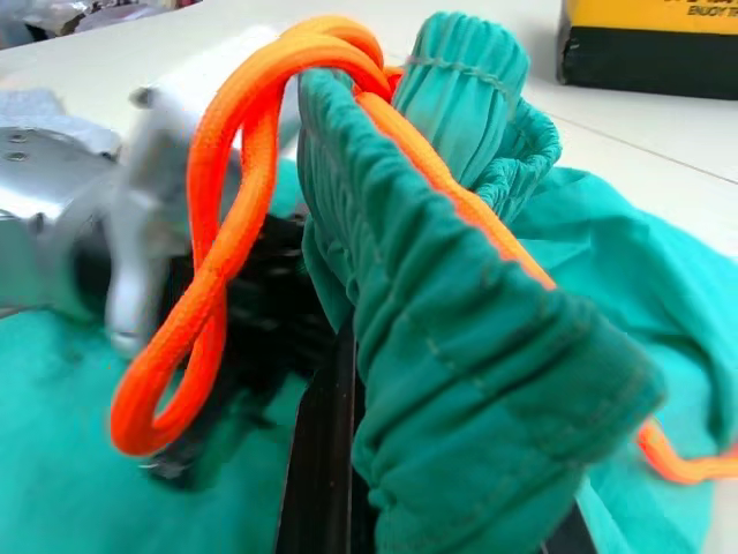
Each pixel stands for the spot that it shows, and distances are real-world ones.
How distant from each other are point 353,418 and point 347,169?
0.115 ft

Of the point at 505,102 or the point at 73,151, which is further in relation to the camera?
the point at 73,151

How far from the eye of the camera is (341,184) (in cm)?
6.6

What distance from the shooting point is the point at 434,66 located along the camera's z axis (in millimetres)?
80

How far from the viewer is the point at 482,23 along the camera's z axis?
0.255 ft

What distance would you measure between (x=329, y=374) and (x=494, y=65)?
0.199 ft

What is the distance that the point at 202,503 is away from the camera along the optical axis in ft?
0.429

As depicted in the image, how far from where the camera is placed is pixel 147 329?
123 millimetres

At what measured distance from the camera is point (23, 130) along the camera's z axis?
0.158 meters

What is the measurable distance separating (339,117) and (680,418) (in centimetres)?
13.2

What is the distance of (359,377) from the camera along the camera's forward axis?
0.221ft

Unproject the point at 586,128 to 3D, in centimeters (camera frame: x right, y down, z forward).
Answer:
(16.0, -10.8, 32.9)

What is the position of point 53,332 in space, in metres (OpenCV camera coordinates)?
(-0.111, 0.020, 0.156)

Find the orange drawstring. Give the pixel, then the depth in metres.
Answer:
(218,264), 0.073 metres

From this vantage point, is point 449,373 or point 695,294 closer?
point 449,373

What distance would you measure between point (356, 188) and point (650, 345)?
0.394ft

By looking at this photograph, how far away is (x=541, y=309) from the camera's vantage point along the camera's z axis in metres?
0.049

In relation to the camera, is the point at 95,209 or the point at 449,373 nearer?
the point at 449,373
